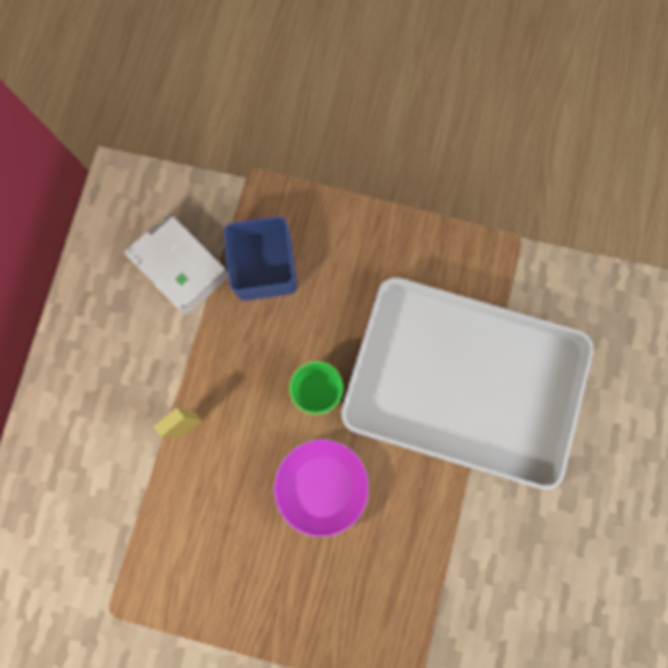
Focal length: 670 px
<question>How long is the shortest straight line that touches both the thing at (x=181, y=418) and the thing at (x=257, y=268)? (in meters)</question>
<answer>0.18 m.</answer>
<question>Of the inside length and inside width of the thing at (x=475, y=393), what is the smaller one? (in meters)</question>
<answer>0.22 m.</answer>
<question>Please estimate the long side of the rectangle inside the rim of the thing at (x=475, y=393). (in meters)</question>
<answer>0.30 m.</answer>
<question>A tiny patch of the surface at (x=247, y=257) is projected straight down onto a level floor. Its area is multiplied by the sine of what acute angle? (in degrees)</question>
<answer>89 degrees.</answer>
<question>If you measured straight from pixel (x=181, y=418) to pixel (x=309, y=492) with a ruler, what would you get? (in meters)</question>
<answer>0.21 m.</answer>
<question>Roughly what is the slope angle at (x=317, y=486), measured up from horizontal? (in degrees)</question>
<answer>0 degrees.</answer>
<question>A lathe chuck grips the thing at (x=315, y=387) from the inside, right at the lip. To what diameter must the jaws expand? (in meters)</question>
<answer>0.07 m.</answer>
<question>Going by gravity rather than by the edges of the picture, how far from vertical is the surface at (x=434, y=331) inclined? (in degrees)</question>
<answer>90 degrees.</answer>
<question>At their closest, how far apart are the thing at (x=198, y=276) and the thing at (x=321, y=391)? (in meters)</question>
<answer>0.18 m.</answer>
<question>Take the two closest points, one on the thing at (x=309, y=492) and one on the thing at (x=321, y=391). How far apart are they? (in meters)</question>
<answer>0.04 m.</answer>
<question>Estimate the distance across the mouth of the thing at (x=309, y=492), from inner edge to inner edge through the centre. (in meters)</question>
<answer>0.12 m.</answer>
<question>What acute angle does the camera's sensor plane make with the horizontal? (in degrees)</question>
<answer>10 degrees.</answer>
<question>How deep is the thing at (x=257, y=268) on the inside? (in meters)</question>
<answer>0.06 m.</answer>
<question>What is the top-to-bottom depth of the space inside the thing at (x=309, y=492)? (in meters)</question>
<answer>0.03 m.</answer>
